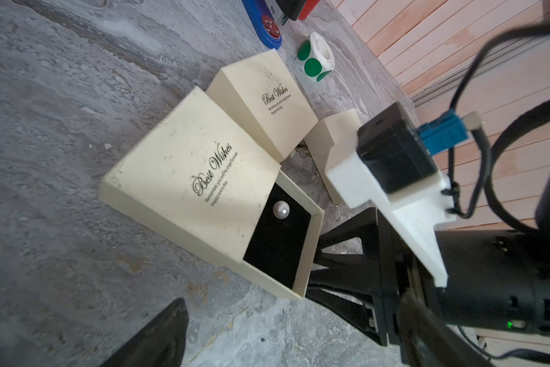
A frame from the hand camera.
the cream jewelry box at pixel (191, 173) offset from gripper (L/R):
5.7 centimeters left
forward distance from fingertips along the approach axis to the cream jewelry box at pixel (191, 173):
4.8 centimeters
Image vertical correction to aim the jaws at the cream jewelry box at pixel (191, 173):
up
